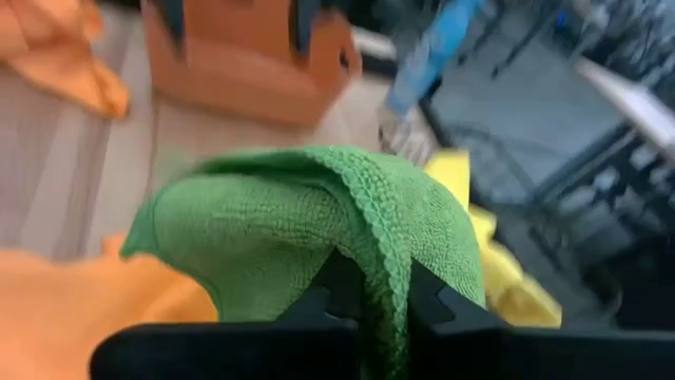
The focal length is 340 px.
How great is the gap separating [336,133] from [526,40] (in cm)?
368.7

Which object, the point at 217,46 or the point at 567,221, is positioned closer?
the point at 217,46

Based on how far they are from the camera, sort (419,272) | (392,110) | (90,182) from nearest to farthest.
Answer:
(419,272)
(90,182)
(392,110)

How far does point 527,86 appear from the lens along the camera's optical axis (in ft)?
12.137

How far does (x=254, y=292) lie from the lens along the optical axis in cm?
11.8

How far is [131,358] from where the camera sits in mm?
35

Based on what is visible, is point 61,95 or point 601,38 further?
point 601,38

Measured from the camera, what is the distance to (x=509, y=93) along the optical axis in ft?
10.968

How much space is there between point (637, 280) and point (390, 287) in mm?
2698

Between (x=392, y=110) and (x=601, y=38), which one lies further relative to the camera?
(x=601, y=38)

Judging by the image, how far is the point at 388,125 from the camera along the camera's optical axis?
2.065ft

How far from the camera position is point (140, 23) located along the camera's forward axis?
1.661 ft

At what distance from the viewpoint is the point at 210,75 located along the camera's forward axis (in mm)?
404

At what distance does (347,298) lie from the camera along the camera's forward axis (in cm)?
6.6

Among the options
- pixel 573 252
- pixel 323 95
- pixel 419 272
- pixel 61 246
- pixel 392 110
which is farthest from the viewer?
pixel 573 252

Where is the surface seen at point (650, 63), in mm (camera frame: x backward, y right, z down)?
(-3643, 3330, -1370)

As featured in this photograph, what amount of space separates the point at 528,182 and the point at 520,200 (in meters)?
0.283

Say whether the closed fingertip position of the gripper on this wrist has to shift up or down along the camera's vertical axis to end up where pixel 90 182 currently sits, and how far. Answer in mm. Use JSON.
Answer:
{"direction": "up", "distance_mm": 28}

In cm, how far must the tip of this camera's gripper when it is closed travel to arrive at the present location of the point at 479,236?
33.7

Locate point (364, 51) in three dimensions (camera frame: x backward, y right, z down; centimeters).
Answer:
(-74.7, 5.3, -30.7)

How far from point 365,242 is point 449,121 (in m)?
2.592

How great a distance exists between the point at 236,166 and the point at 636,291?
273.4 cm

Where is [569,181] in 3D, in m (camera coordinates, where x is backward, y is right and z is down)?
(-2.002, 1.350, -0.061)

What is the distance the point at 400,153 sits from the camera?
1.937ft

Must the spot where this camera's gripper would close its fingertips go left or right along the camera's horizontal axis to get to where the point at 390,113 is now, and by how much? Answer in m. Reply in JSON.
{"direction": "right", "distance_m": 0.086}

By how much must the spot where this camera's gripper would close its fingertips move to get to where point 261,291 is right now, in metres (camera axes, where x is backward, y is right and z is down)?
(-0.007, -0.037, 0.016)

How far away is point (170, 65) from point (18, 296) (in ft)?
0.886
